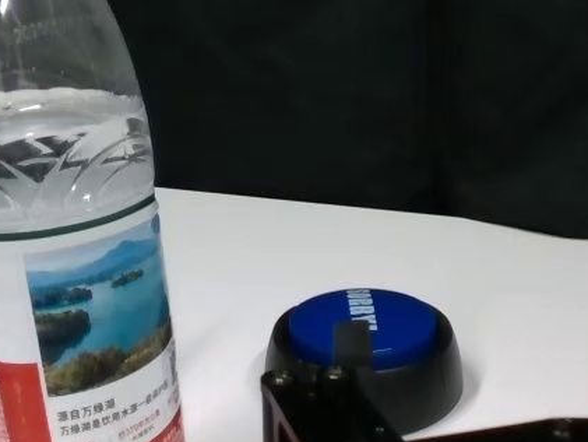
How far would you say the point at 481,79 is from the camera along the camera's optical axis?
54.4 centimetres

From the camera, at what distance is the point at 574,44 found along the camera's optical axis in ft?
1.649

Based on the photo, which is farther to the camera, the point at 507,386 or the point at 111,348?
the point at 507,386

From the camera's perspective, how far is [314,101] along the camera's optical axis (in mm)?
598

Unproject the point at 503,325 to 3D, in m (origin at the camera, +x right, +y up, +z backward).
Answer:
(0.108, -0.054, -0.433)

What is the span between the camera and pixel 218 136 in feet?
2.090

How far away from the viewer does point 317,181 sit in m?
0.626

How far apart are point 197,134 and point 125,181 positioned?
42.4cm

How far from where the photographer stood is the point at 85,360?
0.753ft

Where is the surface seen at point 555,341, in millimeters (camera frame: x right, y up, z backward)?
(129, -60, -414)

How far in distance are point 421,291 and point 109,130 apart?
0.957ft

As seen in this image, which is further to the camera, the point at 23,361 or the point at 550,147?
the point at 550,147

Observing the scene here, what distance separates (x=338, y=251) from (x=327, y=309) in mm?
168

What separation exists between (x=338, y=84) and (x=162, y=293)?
36.6 cm

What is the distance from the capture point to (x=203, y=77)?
2.025ft

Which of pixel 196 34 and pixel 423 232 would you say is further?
pixel 196 34

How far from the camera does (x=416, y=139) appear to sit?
1.950ft

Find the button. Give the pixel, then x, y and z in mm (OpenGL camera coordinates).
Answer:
(398, 326), at (45, -45, -358)
